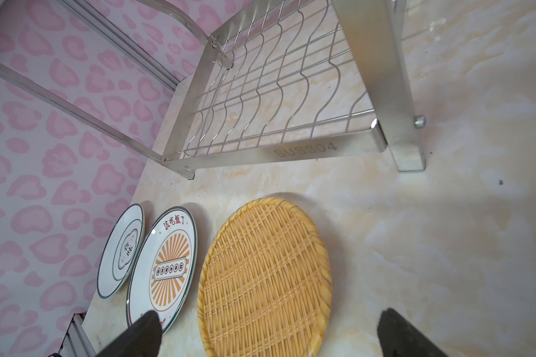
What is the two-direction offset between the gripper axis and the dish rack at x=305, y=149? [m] Right: 0.034 m and up: 0.034 m.
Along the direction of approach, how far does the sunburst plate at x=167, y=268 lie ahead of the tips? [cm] ~22.9 cm.
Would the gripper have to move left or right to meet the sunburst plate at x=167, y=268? Left.
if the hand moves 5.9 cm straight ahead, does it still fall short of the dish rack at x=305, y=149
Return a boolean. True
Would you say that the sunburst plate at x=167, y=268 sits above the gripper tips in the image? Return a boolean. True.
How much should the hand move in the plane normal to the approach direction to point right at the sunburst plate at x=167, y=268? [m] Left: 0.176 m and down: 0.187 m.
